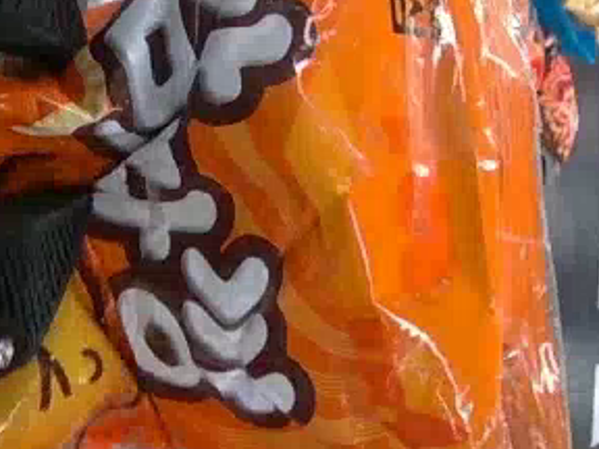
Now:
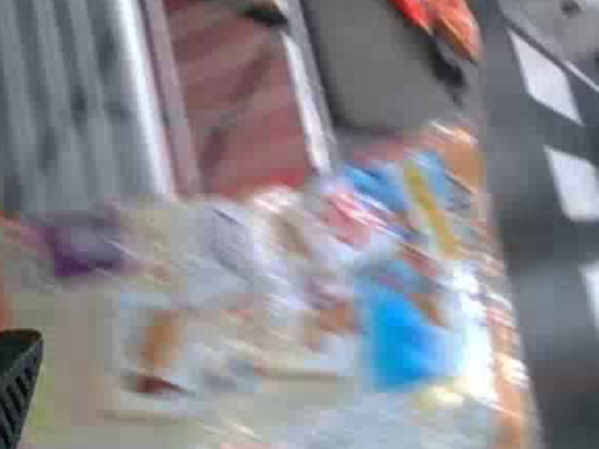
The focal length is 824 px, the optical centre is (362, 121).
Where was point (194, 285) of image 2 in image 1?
out of view
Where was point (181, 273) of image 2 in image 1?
out of view
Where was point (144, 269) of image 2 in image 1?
out of view
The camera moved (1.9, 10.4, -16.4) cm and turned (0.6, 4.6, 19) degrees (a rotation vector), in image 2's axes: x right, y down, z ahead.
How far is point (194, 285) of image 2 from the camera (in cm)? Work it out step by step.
In image 1: out of view, so can't triangulate
Depth ≈ 27.1 cm
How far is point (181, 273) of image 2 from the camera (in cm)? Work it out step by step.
In image 1: out of view, so can't triangulate
Depth ≈ 27.3 cm
